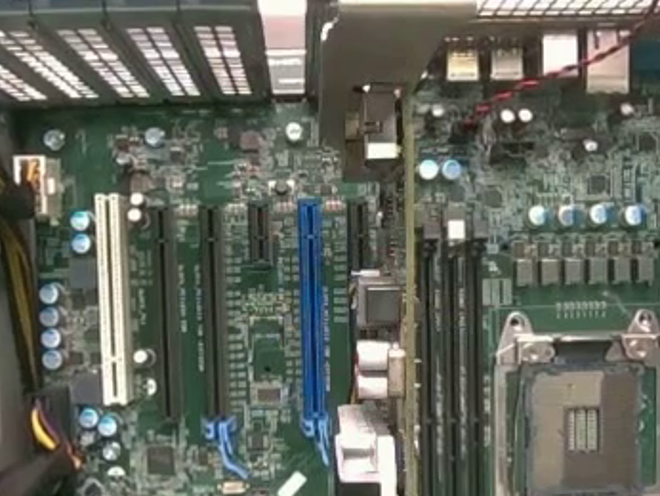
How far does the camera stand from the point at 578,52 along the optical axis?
0.984ft

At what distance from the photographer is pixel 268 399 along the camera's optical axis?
313 mm

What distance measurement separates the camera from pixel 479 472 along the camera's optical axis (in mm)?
313

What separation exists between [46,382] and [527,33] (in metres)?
0.240

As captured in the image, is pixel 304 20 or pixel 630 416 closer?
pixel 304 20

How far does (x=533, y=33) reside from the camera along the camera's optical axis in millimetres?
300

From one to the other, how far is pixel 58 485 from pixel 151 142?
0.142 m

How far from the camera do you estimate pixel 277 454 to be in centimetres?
31.3

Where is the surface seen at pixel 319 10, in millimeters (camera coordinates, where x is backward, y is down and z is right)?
(-220, -66, -3)

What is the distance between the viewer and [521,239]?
12.62 inches

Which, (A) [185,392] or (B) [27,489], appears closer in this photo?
(B) [27,489]

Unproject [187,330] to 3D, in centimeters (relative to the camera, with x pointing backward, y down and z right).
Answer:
(-31.4, 3.5, -6.0)

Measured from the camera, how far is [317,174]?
320 millimetres

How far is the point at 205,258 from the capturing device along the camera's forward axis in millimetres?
309

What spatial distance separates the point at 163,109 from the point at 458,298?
147 mm

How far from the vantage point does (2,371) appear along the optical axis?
29.1 cm

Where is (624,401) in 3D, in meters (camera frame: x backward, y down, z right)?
(-0.317, 0.066, 0.127)

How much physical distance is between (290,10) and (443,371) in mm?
164

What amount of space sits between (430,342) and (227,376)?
0.283 feet

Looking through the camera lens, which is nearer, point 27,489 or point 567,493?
point 27,489

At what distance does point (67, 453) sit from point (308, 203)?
13.4 centimetres
